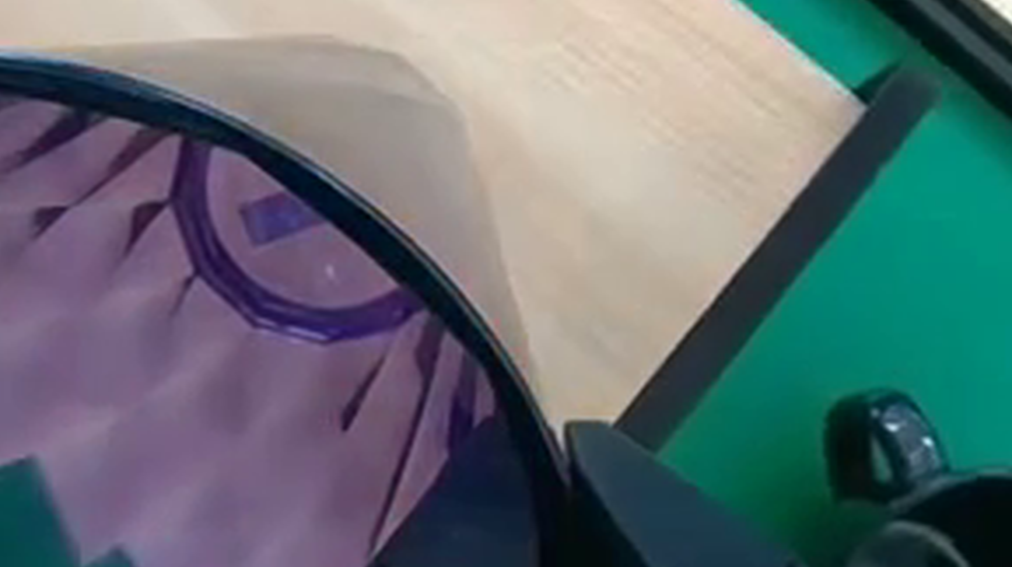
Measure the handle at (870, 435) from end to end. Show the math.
Physical span ≈ 3.6 cm
Endpoints: (851, 396), (902, 499)
Span in the image = √((902 - 851)² + (499 - 396)²) = 115 px
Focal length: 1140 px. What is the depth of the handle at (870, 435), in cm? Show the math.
Distance from the camera = focal length · physical span / span in the image = 1140 · 3.6 / 115 = 35.7 cm
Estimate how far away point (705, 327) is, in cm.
23.3
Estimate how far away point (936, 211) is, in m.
0.43
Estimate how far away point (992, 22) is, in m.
0.41
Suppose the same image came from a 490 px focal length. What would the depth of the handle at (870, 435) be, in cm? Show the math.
Distance from the camera = focal length · physical span / span in the image = 490 · 3.6 / 115 = 15.3 cm
